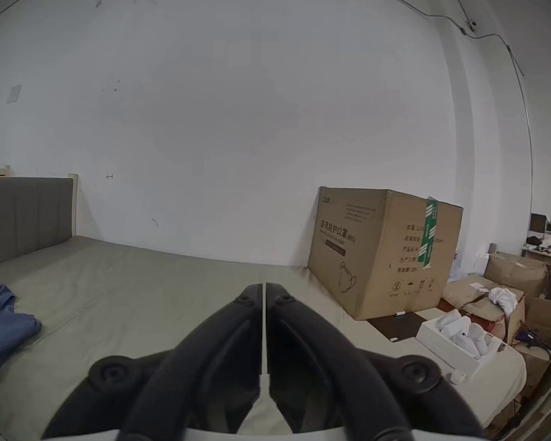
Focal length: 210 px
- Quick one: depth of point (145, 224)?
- 1057 millimeters
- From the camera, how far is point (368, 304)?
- 717 millimeters
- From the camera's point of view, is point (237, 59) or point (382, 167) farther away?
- Point (382, 167)
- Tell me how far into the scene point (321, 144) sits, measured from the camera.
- 1188 millimeters
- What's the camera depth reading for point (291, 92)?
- 1109 millimeters
